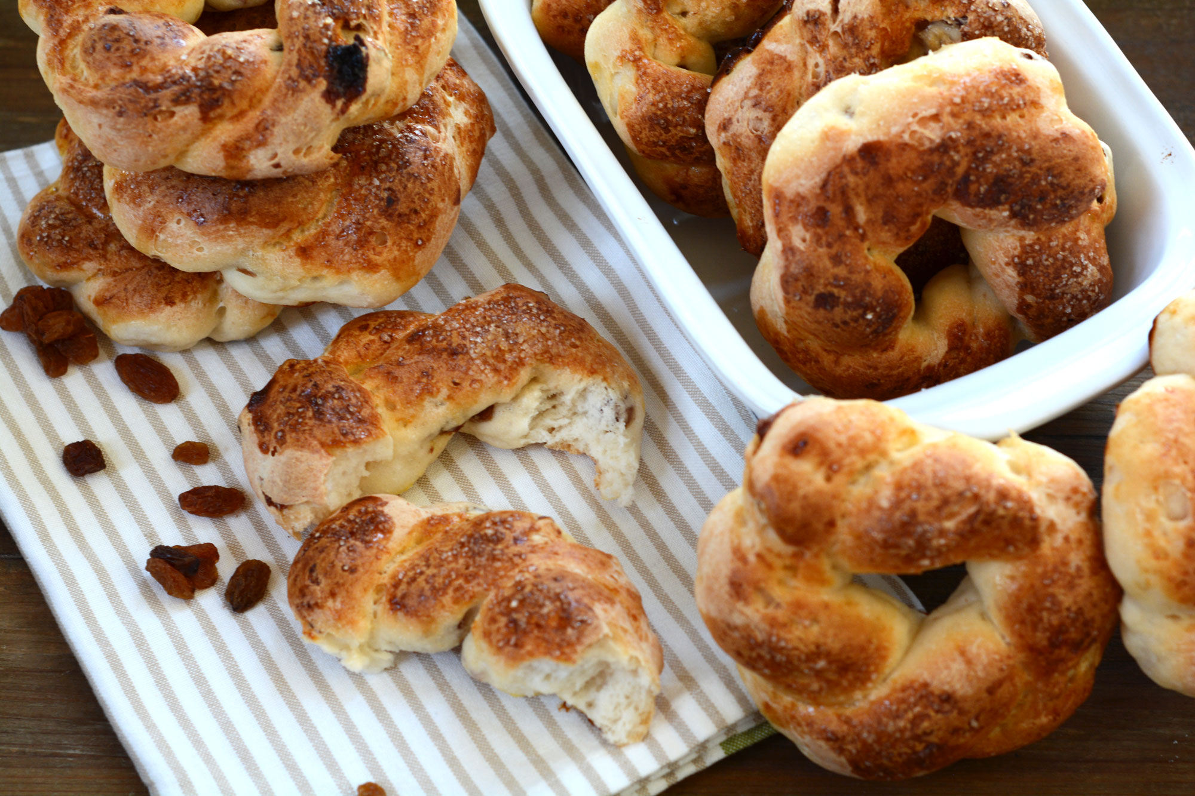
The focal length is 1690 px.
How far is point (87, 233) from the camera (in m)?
0.522
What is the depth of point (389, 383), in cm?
49.4
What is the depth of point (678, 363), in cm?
53.0
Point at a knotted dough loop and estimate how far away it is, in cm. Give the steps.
Position in the image: (867, 635)
Edges: (702, 531), (1100, 645)
Apparent size = sqrt((1100 - 702)^2 + (645 - 531)^2) = 414 px
Real size ≈ 10.5 cm
Depth = focal length * real size / apparent size = 1690 * 10.5 / 414 = 42.9 cm
